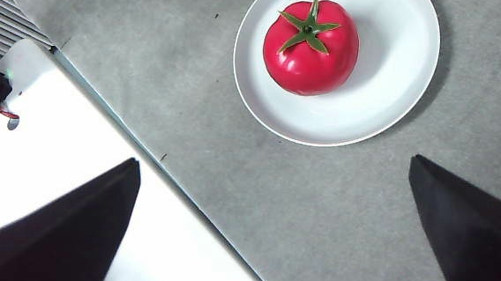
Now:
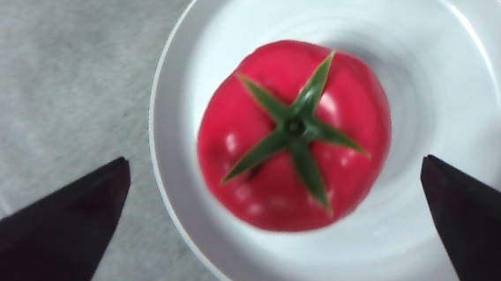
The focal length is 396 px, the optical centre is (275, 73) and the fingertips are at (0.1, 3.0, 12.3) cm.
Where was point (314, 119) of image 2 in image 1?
[316, 24]
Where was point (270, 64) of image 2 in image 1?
[293, 7]
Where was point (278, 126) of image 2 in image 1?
[300, 30]
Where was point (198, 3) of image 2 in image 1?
[252, 8]
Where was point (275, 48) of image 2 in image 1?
[294, 4]
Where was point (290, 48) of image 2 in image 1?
[301, 2]
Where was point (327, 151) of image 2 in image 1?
[324, 35]
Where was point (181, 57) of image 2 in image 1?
[246, 38]
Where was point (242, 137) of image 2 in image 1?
[283, 39]
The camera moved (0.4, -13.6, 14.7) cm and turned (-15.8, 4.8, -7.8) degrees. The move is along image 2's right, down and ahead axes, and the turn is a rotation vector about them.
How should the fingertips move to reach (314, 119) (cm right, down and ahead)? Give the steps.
Match in image 1: (316, 24)
Lens distortion: small
With the camera's turn undone = (316, 24) rotated by (15.8, -4.8, 7.8) degrees = (299, -89)
Shift in y = -89 - 119 = -208 px
Pixels from centre = -89 - 73 = -162 px
Depth = (focal length * move down - pixels from centre * move ahead) / shift = (396 * (-13.6) - (-162) * 14.7) / (-208) = (-5385.6 - (-2381.4)) / (-208) = -3004.2 / (-208) = 14.4 cm
Right of the camera = (x - centre x) * depth / focal length = (314 - 275) * 14.4 / 396 = 1.4 cm
Down from the camera = (y - centre y) * depth / focal length = (119 - 73) * 14.4 / 396 = 1.7 cm
Offset = (right, down, depth) - fingertips = (1.4, 1.7, 14.4) - (0.1, 3.0, 12.3) = (1.3, -1.3, 2.1) cm
Would the fingertips close on that exact spot? no
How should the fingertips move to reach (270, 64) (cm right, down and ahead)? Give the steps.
Match in image 1: (293, 7)
Lens distortion: small
With the camera's turn undone = (293, 7) rotated by (15.8, -4.8, 7.8) degrees = (277, -112)
Shift in y = -112 - 64 = -176 px
Pixels from centre = -112 - 73 = -185 px
Depth = (focal length * move down - pixels from centre * move ahead) / shift = (396 * (-13.6) - (-185) * 14.7) / (-176) = (-5385.6 - (-2719.5)) / (-176) = -2666.1 / (-176) = 15.1 cm
Right of the camera = (x - centre x) * depth / focal length = (270 - 275) * 15.1 / 396 = -0.2 cm
Down from the camera = (y - centre y) * depth / focal length = (64 - 73) * 15.1 / 396 = -0.3 cm
Offset = (right, down, depth) - fingertips = (-0.2, -0.3, 15.1) - (0.1, 3.0, 12.3) = (-0.3, -3.3, 2.8) cm
Would the fingertips close on that exact spot? no
